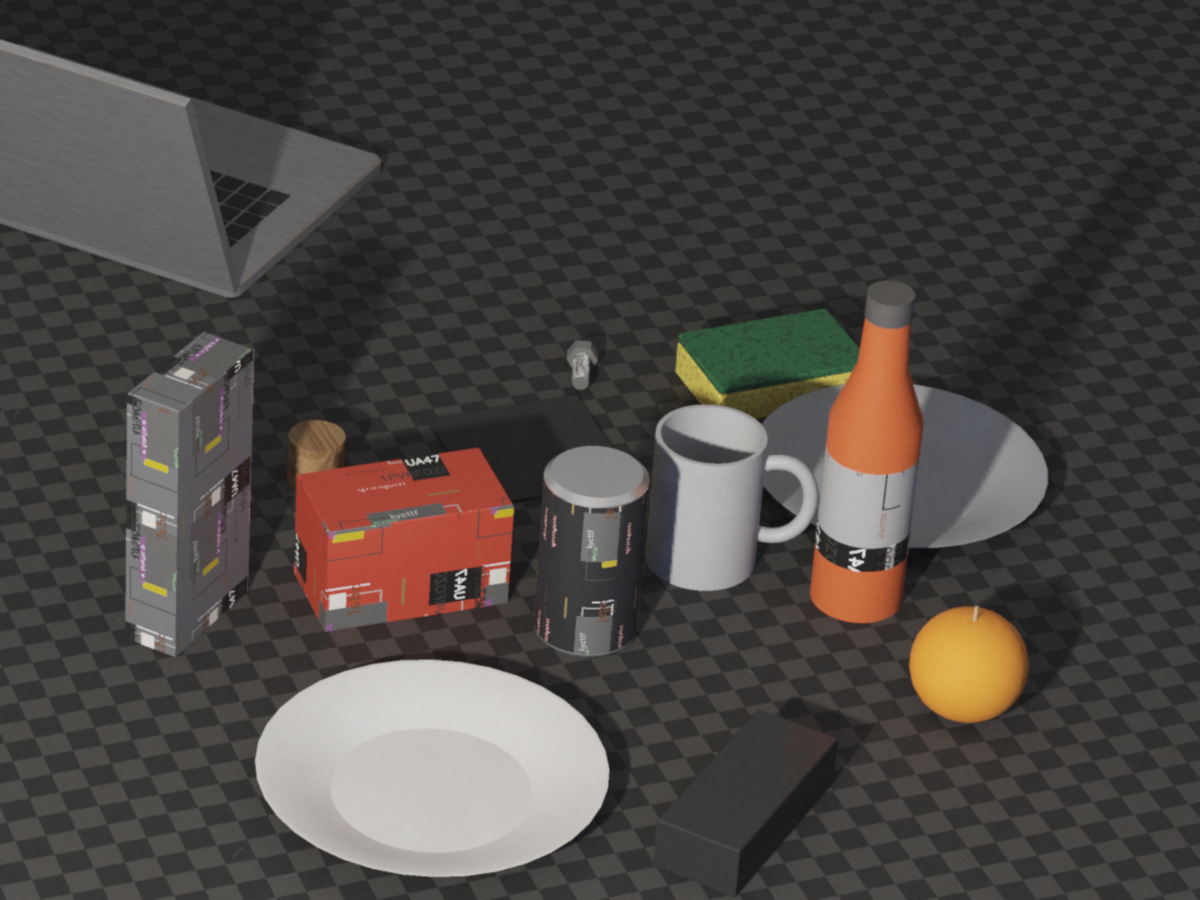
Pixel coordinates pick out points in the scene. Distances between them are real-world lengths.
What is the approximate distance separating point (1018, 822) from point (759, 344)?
1.650ft

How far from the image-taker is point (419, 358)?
3.150m

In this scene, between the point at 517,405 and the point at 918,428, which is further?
the point at 517,405

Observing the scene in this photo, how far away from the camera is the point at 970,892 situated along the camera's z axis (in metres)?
2.697

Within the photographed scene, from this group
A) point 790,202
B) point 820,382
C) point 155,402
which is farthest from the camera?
point 790,202

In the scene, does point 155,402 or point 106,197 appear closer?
point 155,402

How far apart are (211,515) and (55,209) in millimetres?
467

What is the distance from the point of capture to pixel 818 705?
2.843 metres

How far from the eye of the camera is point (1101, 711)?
2856mm

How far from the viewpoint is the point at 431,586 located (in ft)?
9.458

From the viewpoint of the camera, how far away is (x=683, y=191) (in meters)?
3.365

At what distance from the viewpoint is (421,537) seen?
285.9 cm

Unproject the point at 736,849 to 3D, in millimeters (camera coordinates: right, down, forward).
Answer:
(80, 234, 2660)

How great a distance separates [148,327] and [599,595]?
1.586 feet

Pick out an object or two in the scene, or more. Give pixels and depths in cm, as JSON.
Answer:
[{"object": "bolt", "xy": [581, 362], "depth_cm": 313.1}, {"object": "box", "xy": [402, 539], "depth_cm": 285.4}]

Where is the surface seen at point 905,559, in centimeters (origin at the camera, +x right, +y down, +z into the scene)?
(19.6, 7.0, 291.5)

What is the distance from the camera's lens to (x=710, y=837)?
8.752 feet

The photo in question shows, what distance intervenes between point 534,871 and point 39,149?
2.454ft
